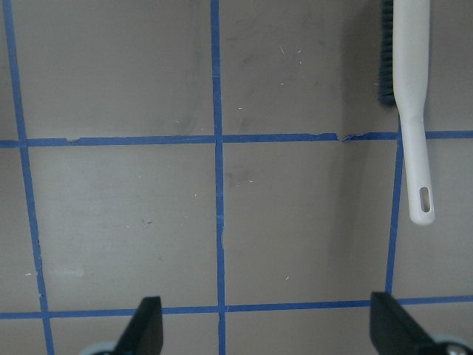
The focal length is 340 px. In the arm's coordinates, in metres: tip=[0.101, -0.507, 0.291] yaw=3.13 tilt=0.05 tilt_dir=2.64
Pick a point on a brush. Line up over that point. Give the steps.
Brush: pixel (404, 18)
Going straight down, the gripper lands at: (238, 194)
Offset right in the picture ≈ 0.178 m
Offset up in the picture ≈ 0.196 m
Picture right, in the arm's axes = (cos(yaw), sin(yaw)) = (cos(3.13), sin(3.13)) = (-1.000, 0.012)
Picture up, in the arm's axes = (-sin(yaw), cos(yaw)) = (-0.012, -1.000)
Move = offset right × picture right + offset up × picture up = 0.178 × (-1.000, 0.012) + 0.196 × (-0.012, -1.000) = (-0.180, -0.194) m
Target = tip + move = (0.101, -0.507) + (-0.180, -0.194) = (-0.079, -0.701) m
Distance to move = √((-0.180)² + (-0.194)²) = 0.265 m
Lined up already (within 0.02 m)? 0.265 ≥ 0.02, so no
